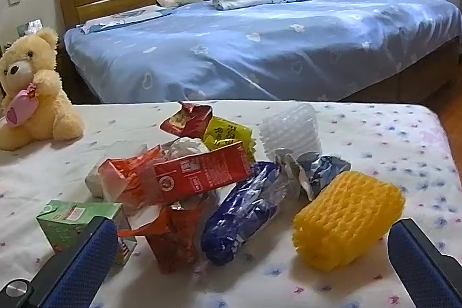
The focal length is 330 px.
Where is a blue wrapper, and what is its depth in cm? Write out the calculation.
Position in the image: (250, 205)
Edge pixels: (226, 198), (260, 227)
Apparent span = √((260 − 226)² + (227 − 198)²) = 45 px
Physical span ≈ 3.6 cm
Depth = focal length × physical span ÷ apparent span = 330 × 3.6 ÷ 45 = 26.4 cm
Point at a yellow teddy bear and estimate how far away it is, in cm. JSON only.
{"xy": [37, 107], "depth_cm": 47.9}
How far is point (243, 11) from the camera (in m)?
1.625
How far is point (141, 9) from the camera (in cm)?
229.0
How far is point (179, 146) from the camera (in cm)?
30.5
